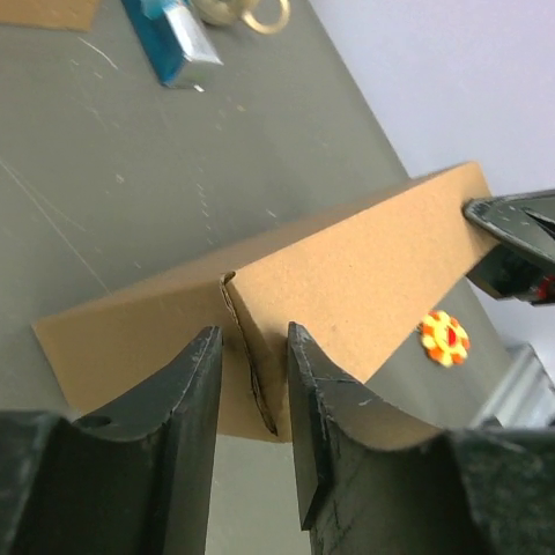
The off-center distance of the box at (356, 271) from the gripper centerline is 0.045 m right.
Along the gripper's pointing direction, the box at (356, 271) lies ahead of the fingertips by 0.047 m.
